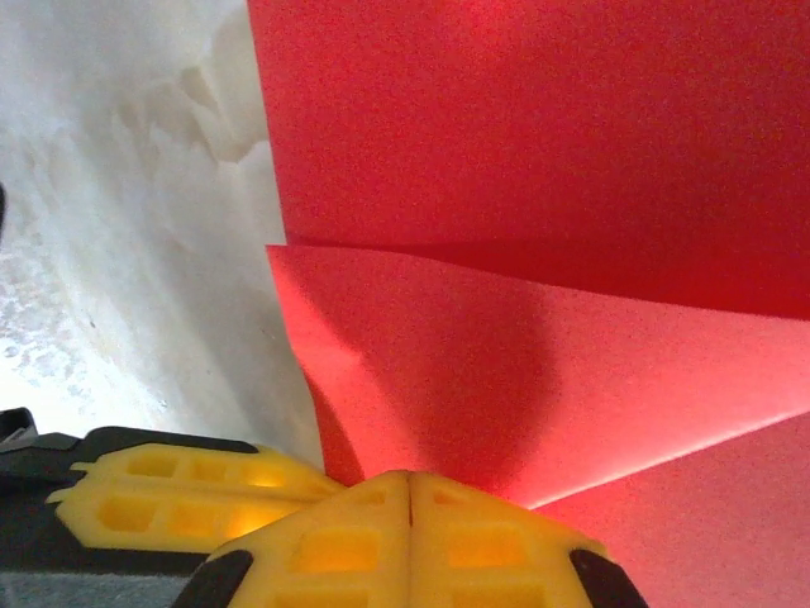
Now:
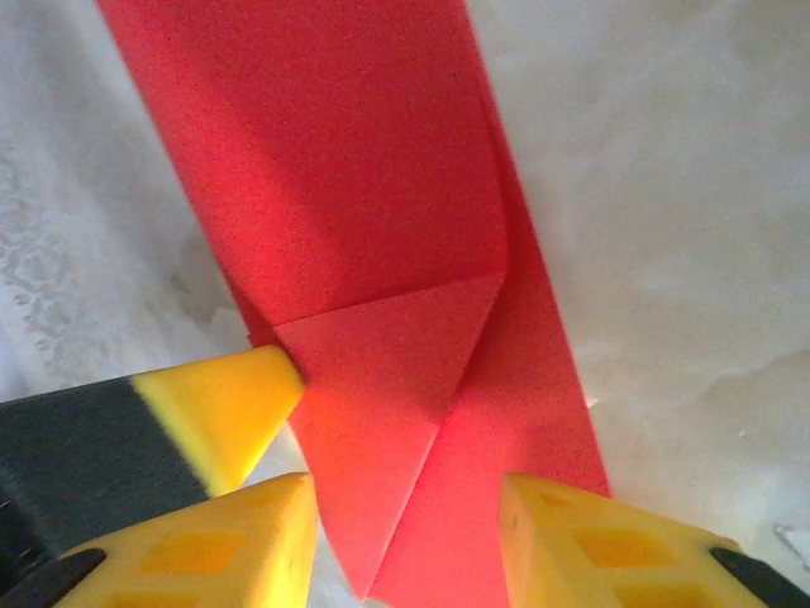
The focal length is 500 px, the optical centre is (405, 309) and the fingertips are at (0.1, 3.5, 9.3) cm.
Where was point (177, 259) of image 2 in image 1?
[207, 45]
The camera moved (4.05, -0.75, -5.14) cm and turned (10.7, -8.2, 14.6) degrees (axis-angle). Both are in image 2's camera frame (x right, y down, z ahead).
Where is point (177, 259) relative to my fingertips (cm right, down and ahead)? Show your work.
Same point in image 1: (207, 45)
Lens distortion: small
With the camera's turn undone = (207, 45) rotated by (-10.7, 8.2, -14.6) degrees = (254, 206)
Disparity in x = 254 - 177 = 77 px
Pixels from centre = 254 - 405 = -151 px
Depth = (focal length * move right - pixels from centre * move ahead) / disparity = (500 * 4.05 - (-151) * (-5.14)) / 77 = (2025 - 776.14) / 77 = 1248.86 / 77 = 16.2 cm
Right of the camera = (x - centre x) * depth / focal length = (177 - 405) * 16.2 / 500 = -7.4 cm
Down from the camera = (y - centre y) * depth / focal length = (259 - 309) * 16.2 / 500 = -1.6 cm
Offset = (right, down, depth) - fingertips = (-7.4, -1.6, 16.2) - (0.1, 3.5, 9.3) = (-7.5, -5.1, 6.9) cm
Between the fingers? no
